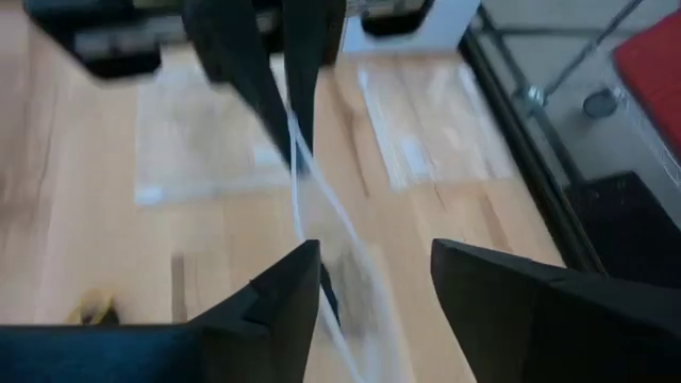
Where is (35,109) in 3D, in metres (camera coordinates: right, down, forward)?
(-0.284, -0.079, 0.316)

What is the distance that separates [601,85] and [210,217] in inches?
66.15

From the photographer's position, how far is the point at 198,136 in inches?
13.06

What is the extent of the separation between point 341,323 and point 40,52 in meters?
0.40

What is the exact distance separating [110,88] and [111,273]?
19.0 centimetres

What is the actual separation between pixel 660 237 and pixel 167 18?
74.4 cm

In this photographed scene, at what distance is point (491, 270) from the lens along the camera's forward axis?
2.98 inches

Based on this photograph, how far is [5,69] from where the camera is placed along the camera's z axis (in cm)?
32.9

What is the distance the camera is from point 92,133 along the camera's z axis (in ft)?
1.03

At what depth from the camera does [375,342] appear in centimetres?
27.5

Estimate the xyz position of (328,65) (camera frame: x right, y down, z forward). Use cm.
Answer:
(-0.8, -7.0, 18.7)

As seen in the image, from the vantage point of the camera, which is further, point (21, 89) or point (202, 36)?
point (21, 89)

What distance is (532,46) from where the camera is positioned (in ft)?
5.75

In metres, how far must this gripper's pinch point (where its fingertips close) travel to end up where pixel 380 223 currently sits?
0.22

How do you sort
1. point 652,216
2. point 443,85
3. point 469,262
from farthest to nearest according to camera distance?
point 652,216 > point 443,85 > point 469,262

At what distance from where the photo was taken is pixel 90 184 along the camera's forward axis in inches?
11.55

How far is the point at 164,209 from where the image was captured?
0.967ft

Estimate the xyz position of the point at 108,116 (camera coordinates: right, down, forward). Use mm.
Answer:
(-223, -74, 325)

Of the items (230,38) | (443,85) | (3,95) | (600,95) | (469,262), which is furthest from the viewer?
(600,95)

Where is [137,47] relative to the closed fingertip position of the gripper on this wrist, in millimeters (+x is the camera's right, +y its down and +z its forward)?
(-110, -90, 56)

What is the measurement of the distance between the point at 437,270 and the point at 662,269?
0.65 m

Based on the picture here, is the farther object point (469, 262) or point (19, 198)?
point (19, 198)

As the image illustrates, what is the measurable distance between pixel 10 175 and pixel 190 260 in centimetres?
17.0

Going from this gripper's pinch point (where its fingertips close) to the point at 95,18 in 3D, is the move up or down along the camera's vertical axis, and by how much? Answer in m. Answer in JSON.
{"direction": "up", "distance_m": 0.093}

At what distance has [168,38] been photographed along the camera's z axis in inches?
6.44

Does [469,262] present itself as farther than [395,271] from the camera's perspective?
No

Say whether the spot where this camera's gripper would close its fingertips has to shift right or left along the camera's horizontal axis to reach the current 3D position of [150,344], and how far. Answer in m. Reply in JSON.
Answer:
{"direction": "left", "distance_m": 0.030}
